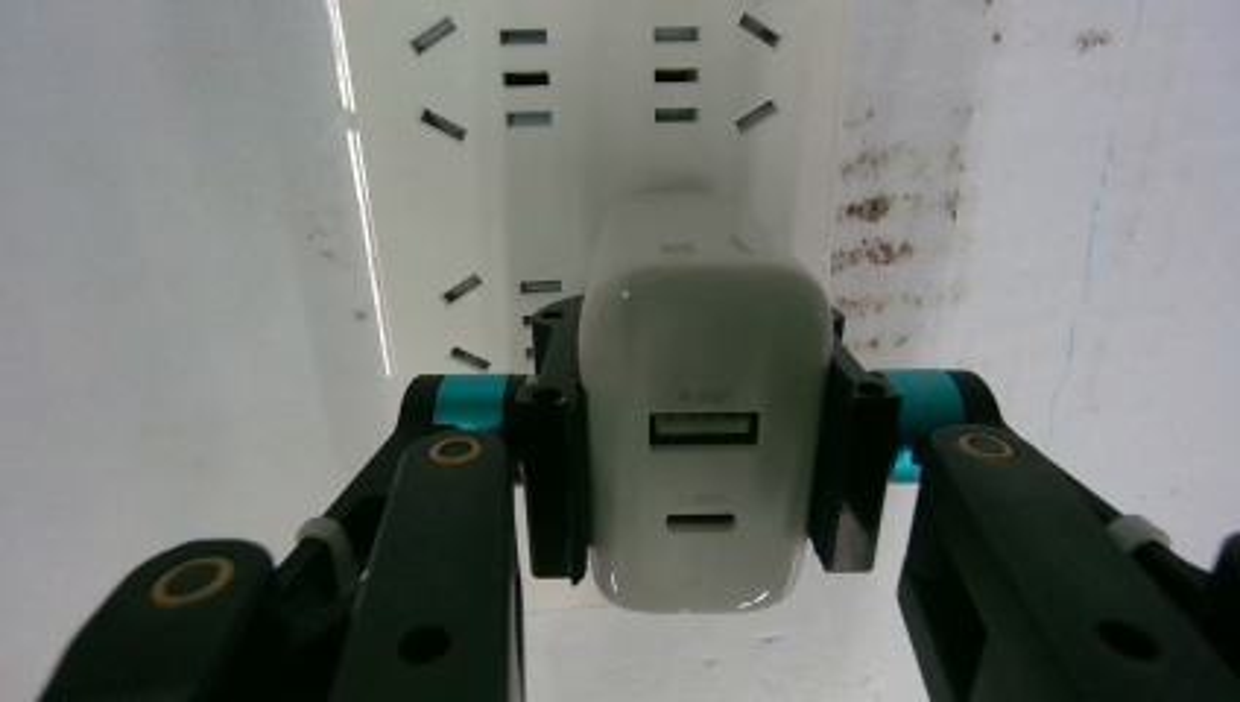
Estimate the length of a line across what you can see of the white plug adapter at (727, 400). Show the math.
Physical size ≈ 3.1 cm
Edges: (589, 400), (820, 400)
Size in the image = 820 - 589 = 231 px
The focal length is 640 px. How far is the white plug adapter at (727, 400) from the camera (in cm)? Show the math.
Distance from the camera = focal length × physical size / size in the image = 640 × 3.1 / 231 = 8.6 cm
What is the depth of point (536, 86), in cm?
10.5
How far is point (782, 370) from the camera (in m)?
0.083
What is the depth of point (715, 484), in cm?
8.8
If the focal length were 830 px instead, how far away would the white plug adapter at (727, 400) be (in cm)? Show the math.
Distance from the camera = focal length × physical size / size in the image = 830 × 3.1 / 231 = 11.1 cm
